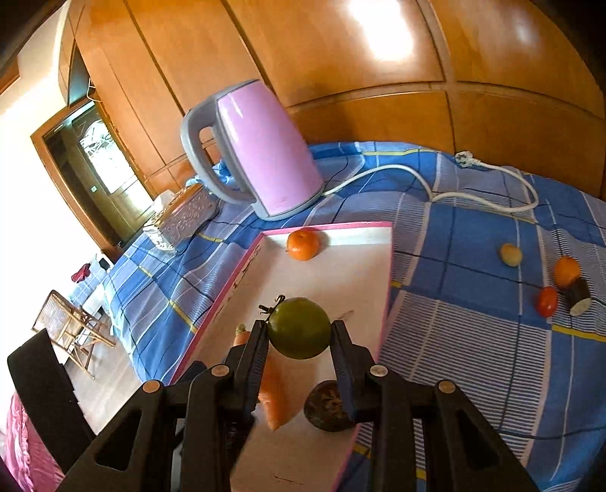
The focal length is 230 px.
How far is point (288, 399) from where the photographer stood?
178mm

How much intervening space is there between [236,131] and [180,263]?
11.17 inches

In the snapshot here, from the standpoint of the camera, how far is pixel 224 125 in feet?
0.958

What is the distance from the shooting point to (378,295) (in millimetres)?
222

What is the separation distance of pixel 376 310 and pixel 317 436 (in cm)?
12.7

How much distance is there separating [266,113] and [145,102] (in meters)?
0.809

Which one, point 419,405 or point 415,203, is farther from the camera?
point 415,203

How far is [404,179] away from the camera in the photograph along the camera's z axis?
35.4 cm

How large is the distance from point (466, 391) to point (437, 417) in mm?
125

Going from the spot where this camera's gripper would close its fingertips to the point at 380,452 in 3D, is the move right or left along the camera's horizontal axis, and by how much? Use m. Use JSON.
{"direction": "right", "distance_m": 0.021}

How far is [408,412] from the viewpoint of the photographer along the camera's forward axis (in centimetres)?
5.5

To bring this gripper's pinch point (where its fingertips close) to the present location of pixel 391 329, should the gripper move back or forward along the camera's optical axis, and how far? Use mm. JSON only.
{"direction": "forward", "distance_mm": 65}

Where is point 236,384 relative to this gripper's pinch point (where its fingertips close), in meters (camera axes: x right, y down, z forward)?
(-0.023, 0.006, -0.056)

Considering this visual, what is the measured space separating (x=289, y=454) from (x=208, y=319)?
0.171m

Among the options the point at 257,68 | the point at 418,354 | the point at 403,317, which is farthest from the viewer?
the point at 257,68

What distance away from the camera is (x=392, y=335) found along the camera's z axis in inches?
7.46

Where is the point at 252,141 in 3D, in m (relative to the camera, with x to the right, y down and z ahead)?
(-0.068, -0.184, 0.311)

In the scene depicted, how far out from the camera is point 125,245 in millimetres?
2979

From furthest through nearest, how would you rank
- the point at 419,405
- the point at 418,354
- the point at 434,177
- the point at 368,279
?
the point at 434,177 > the point at 368,279 > the point at 418,354 > the point at 419,405

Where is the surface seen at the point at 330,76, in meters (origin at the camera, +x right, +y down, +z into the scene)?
(0.065, -0.377, 0.352)

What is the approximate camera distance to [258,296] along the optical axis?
0.285 meters

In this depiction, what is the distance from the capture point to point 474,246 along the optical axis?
0.214m

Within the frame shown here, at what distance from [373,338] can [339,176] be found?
1.104 feet

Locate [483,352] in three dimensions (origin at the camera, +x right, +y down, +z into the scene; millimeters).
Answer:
(159, 76, 142)

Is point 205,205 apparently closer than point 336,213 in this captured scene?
No

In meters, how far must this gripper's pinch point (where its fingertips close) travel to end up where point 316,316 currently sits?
0.018
